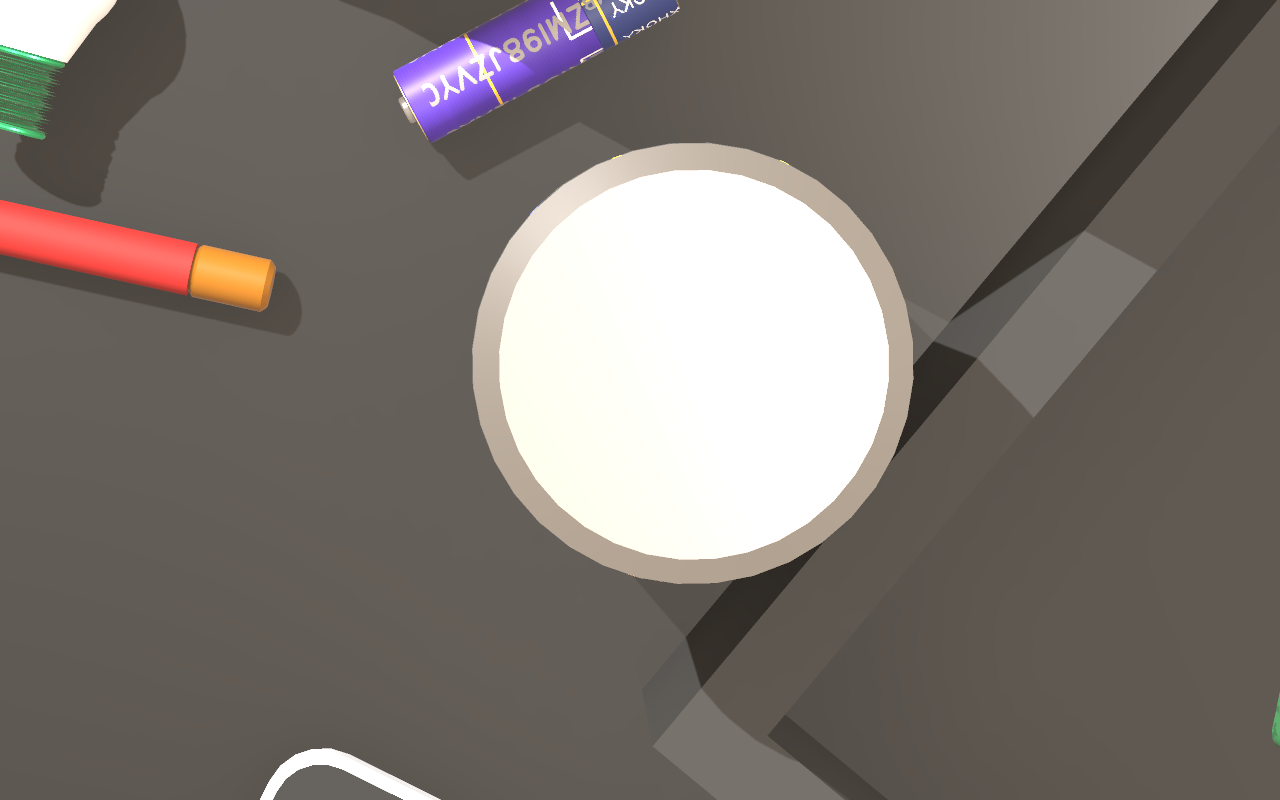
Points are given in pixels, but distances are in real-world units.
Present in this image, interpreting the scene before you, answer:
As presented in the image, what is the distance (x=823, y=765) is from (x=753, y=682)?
0.127 ft

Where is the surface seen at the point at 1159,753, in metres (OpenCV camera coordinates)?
(0.093, 0.063, 0.731)

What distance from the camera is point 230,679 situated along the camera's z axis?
0.730m

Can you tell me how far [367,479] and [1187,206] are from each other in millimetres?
162

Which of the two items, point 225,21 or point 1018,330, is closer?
point 1018,330

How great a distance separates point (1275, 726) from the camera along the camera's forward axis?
676 mm

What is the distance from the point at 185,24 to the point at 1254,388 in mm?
201

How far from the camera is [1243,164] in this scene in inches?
25.75

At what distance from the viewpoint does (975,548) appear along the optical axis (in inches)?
28.69

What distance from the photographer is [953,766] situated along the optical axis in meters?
0.731

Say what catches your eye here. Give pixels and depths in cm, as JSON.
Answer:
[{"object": "battery", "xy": [515, 57], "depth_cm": 71.1}]

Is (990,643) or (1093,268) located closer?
(1093,268)

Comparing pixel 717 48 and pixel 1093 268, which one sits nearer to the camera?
pixel 1093 268

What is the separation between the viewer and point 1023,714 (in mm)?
730

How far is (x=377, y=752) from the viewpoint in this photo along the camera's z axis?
2.399 feet

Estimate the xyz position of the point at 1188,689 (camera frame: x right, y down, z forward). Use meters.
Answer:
(0.098, 0.052, 0.731)

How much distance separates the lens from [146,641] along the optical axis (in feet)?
2.393

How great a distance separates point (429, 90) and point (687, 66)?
0.157ft
